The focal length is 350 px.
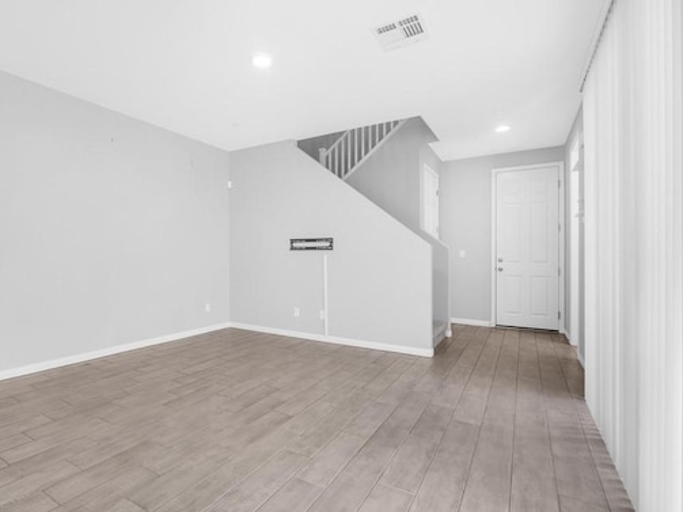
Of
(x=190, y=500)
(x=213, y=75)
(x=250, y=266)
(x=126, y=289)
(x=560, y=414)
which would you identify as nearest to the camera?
(x=190, y=500)

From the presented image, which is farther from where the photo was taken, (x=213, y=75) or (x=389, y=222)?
(x=389, y=222)

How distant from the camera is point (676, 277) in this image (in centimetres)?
142

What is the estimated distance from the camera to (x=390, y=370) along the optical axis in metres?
3.79

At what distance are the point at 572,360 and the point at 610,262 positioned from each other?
245cm

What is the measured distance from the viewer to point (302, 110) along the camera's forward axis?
4.25 metres

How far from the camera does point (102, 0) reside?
2.32 m

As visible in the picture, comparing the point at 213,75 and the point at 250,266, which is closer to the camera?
the point at 213,75

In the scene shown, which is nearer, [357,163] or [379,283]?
[379,283]

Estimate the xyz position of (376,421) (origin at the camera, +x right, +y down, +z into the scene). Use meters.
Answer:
(0.24, 1.21, 2.58)

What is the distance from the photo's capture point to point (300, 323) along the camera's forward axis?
17.0 feet

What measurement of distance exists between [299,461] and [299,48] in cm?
306

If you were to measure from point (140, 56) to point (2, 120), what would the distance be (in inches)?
60.7

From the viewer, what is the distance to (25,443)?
2030mm

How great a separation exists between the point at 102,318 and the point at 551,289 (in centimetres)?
635

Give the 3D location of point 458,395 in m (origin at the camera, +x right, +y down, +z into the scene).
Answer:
(0.98, 1.21, 3.14)

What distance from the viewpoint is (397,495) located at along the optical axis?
69.4 inches

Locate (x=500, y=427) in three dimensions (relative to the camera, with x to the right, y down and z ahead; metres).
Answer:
(1.10, 1.21, 2.59)

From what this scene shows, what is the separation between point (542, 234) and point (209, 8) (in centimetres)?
551

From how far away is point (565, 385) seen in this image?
350 cm

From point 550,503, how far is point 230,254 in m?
5.11

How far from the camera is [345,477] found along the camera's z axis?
74.2 inches

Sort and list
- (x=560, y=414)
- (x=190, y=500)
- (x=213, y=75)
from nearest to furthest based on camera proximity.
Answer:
(x=190, y=500)
(x=560, y=414)
(x=213, y=75)
